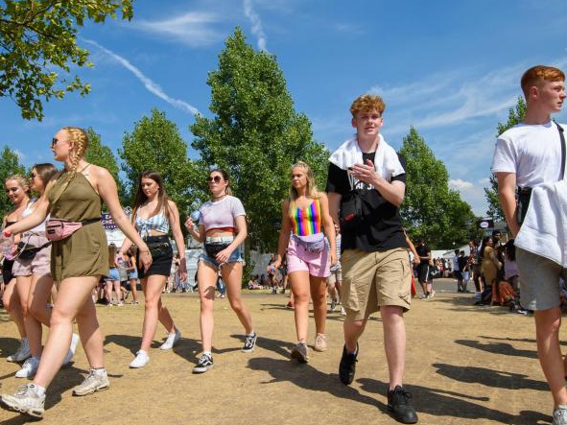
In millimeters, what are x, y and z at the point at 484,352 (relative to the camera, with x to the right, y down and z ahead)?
(2357, 1646, 6213)

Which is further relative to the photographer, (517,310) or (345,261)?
(517,310)

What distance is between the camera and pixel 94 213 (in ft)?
13.6

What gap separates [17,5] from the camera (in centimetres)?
723

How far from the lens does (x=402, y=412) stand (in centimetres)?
348

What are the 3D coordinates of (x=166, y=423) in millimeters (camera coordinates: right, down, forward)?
(-812, 1457, 3513)

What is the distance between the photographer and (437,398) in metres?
4.07

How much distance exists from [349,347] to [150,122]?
36.6 meters

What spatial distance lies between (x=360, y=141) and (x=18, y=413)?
3.29 m

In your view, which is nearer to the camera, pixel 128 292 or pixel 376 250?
pixel 376 250

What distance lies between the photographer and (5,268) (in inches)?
236

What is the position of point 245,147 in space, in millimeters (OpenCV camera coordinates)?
(-2359, -3953, 30934)

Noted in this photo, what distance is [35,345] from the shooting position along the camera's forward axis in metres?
4.93

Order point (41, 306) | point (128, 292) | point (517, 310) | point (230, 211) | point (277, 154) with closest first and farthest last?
point (41, 306)
point (230, 211)
point (517, 310)
point (128, 292)
point (277, 154)

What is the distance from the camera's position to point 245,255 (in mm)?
32117

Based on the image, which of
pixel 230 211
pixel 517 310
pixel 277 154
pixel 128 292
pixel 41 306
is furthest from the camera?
pixel 277 154

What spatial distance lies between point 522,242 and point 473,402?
1.43m

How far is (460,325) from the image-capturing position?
28.5 ft

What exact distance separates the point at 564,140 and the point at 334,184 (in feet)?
5.23

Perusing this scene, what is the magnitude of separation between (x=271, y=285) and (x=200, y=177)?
7991mm

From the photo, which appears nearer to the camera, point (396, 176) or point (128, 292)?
point (396, 176)

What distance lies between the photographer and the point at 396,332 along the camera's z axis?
147 inches

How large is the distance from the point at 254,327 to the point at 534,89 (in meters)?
5.65
